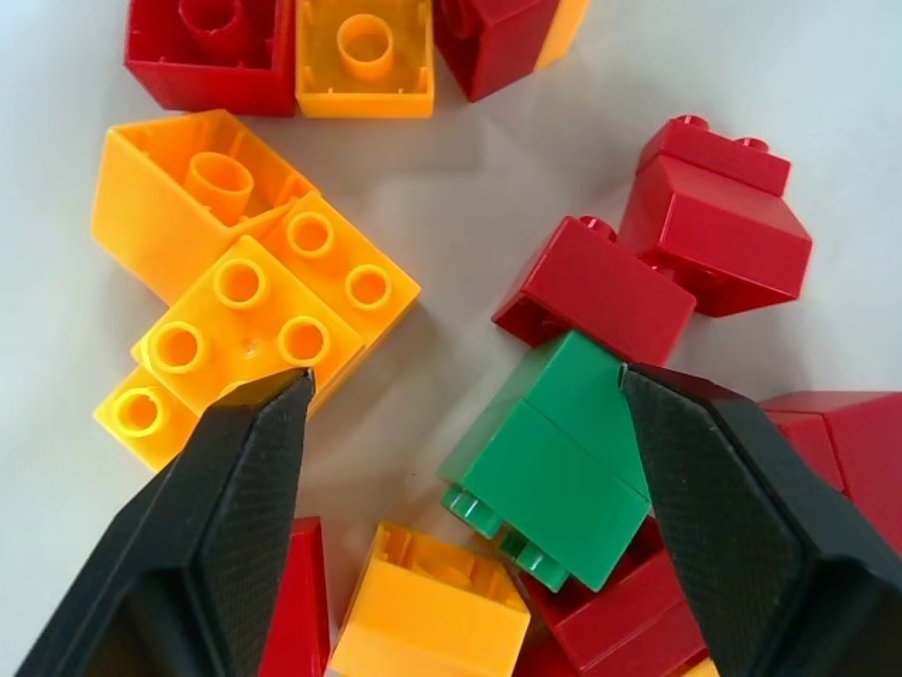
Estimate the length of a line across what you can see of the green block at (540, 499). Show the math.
Real span: about 2.5 cm
Opposite edges: (502, 548), (582, 448)
Span in the image = sqrt((582 - 502)^2 + (548 - 448)^2) = 128 px
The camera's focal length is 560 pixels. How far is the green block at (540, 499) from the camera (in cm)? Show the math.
Distance from the camera = focal length * real span / span in the image = 560 * 2.5 / 128 = 10.9 cm
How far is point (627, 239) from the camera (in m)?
0.124
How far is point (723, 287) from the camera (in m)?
0.114
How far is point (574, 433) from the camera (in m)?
0.104
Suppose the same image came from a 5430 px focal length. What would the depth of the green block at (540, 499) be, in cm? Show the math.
Distance from the camera = focal length * real span / span in the image = 5430 * 2.5 / 128 = 106.1 cm
